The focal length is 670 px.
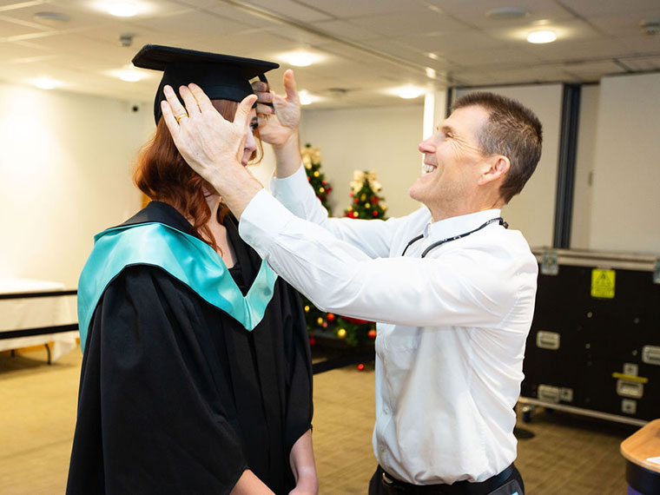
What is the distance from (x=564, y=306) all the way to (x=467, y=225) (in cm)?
404

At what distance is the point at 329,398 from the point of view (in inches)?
239

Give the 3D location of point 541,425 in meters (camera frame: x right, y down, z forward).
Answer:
(1.73, 1.46, 5.46)

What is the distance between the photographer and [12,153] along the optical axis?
7.46 metres

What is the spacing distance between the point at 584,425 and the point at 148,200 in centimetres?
573

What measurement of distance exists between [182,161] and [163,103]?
9.2 inches

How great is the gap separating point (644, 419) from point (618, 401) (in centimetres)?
22

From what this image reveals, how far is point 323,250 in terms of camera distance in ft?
4.43

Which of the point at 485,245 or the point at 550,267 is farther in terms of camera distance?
the point at 550,267

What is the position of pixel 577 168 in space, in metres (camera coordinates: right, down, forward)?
(2.45, -0.79, 6.64)

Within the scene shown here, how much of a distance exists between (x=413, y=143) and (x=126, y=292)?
7.08 metres

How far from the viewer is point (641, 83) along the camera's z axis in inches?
232

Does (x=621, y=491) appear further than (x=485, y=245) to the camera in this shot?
Yes

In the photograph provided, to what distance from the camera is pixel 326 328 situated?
26.8ft

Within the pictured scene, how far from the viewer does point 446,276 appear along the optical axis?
1402 mm

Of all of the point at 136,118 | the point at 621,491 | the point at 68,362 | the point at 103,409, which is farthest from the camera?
the point at 136,118

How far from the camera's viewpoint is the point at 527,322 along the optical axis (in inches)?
63.5

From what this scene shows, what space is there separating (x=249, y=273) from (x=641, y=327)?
4.21m

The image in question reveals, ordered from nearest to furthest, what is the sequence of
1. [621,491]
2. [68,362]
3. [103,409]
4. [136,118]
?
[103,409]
[621,491]
[68,362]
[136,118]

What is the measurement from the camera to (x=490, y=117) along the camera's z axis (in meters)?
1.61

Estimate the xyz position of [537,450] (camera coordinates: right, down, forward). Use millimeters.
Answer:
(1508, 1470, 4844)

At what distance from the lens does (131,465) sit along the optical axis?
1.42m

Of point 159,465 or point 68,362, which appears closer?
point 159,465
